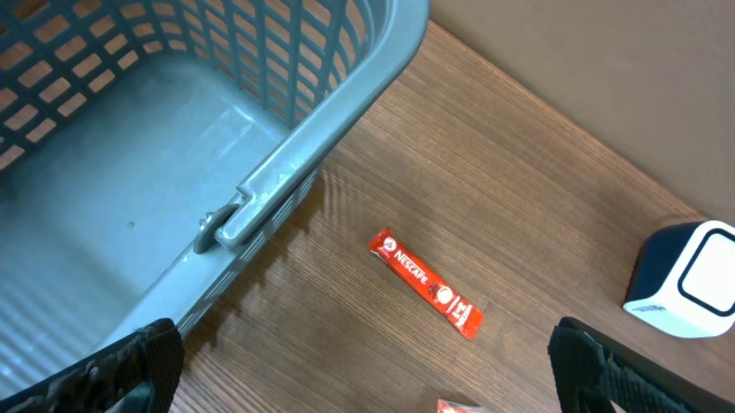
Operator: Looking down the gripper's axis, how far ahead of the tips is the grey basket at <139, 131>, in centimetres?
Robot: Estimated 31.3 cm.
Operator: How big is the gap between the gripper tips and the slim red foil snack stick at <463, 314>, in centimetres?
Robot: 35.0 cm away.
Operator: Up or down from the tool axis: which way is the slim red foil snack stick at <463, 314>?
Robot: It's down.
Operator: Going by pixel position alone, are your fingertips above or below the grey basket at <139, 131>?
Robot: In the picture, the fingertips are below the grey basket at <139, 131>.
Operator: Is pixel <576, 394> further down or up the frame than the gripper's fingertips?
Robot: In the frame, pixel <576, 394> appears further down.
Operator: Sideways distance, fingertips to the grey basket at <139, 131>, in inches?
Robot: Estimate: 9.5 in to the left.
